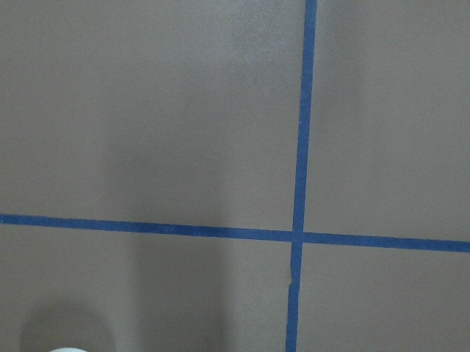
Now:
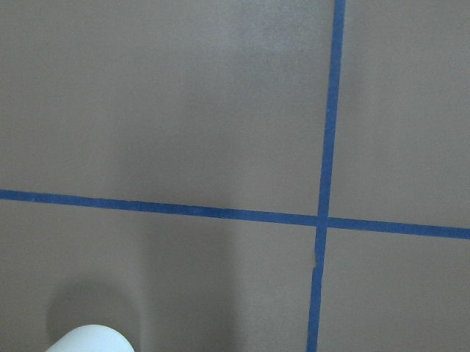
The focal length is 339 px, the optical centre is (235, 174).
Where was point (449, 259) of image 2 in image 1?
[428, 273]
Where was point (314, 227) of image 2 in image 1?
[290, 243]
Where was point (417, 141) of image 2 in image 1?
[392, 153]
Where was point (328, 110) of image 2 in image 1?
[301, 122]
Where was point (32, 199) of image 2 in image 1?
[1, 221]
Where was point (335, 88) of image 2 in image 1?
[307, 99]
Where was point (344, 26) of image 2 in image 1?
[315, 35]
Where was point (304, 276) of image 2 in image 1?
[281, 292]
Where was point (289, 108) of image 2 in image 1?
[261, 121]
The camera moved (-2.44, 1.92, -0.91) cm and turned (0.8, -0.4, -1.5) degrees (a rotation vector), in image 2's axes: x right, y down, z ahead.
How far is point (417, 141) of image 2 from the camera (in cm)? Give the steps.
In image 1: (392, 153)
Lens distortion: small
Corrected for the turn = (392, 153) rotated by (-0.8, 0.4, 1.5) degrees = (395, 162)
Disparity in x = 395 - 417 = -22 px
Pixels from centre = 395 - 235 = 160 px
Depth = (focal length · move right - pixels from centre · move ahead) / disparity = (339 · (-2.44) - 160 · (-0.91)) / (-22) = (-827.16 - (-145.6)) / (-22) = -681.56 / (-22) = 31.0 cm
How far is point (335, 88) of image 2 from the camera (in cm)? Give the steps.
In image 1: (307, 99)
Lens distortion: small
Corrected for the turn = (307, 99) rotated by (-0.8, 0.4, 1.5) degrees = (311, 106)
Disparity in x = 311 - 335 = -24 px
Pixels from centre = 311 - 235 = 76 px
Depth = (focal length · move right - pixels from centre · move ahead) / disparity = (339 · (-2.44) - 76 · (-0.91)) / (-24) = (-827.16 - (-69.16)) / (-24) = -758 / (-24) = 31.6 cm
